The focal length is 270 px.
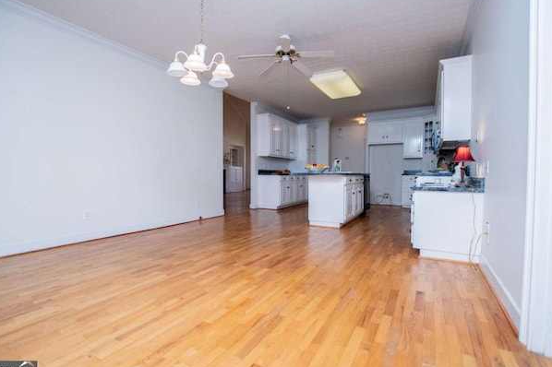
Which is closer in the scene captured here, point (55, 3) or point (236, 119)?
point (55, 3)

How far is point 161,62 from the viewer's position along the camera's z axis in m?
4.45

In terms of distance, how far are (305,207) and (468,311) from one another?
5.80 m

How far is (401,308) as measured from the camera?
5.79 feet

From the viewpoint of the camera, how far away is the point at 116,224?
12.7ft

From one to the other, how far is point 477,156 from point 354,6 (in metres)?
2.09

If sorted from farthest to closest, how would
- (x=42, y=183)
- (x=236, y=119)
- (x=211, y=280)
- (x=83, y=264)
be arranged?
(x=236, y=119) → (x=42, y=183) → (x=83, y=264) → (x=211, y=280)

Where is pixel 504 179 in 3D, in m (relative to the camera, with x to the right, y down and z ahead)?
(1.58, -0.03, 1.85)

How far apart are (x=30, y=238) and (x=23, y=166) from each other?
2.68 feet

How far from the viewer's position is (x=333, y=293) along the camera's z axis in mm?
1993

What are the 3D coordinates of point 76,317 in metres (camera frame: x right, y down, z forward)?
(-1.24, 0.83, 1.64)

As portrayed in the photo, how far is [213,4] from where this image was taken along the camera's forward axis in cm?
291

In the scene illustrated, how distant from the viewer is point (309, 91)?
603cm

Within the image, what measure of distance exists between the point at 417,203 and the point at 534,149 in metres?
1.67

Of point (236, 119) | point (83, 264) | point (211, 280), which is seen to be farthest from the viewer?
point (236, 119)

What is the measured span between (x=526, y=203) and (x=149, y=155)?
451cm

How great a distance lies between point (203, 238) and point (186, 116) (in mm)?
2462

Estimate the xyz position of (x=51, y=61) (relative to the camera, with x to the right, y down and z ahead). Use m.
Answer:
(-2.70, -1.47, 3.18)

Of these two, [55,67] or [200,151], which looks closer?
[55,67]

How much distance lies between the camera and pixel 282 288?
209 centimetres

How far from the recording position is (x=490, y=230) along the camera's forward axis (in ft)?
7.31

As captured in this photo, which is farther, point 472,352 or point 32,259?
point 32,259

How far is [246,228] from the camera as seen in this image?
4494mm
